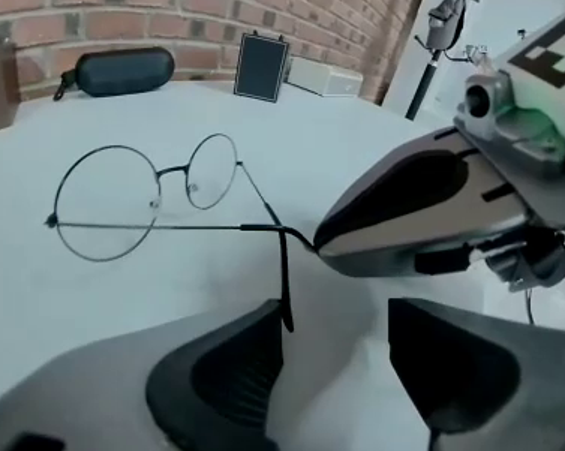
[request] How far do you reckon the spot at (273, 312) is from the spot at (420, 226)? Report lengths in cm.
[reply] approx 7.3 cm
[request] How far do you reckon the spot at (251, 152) is from the spot at (222, 86)? Report lengths in cm.
[reply] approx 30.4 cm
[request] How far do you reckon the spot at (261, 117) is from the spot at (234, 252)? Report lengths in cm.
[reply] approx 26.3 cm
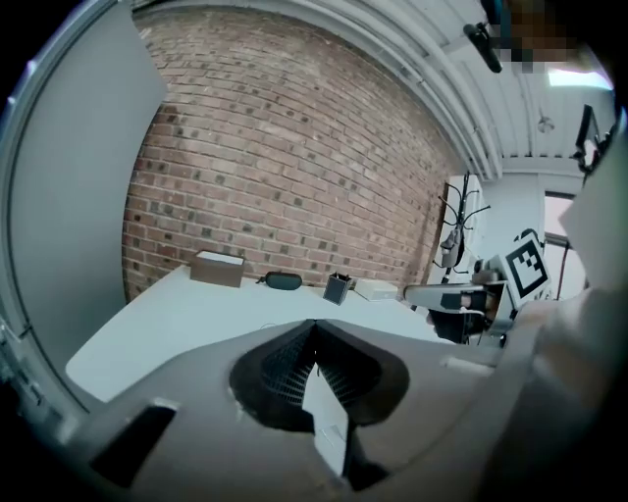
[request] How far do you reckon the spot at (427, 171) is from the spot at (352, 261)? Report lengths in cm.
[reply] approx 105.0 cm
[request] How far do you reckon the spot at (335, 219) is from the spot at (449, 286)? Report lengths in cm.
[reply] approx 66.4 cm
[request] How far do you reckon the spot at (422, 261) is from the spot at (338, 282)? Report lengths in cm.
[reply] approx 104.9 cm
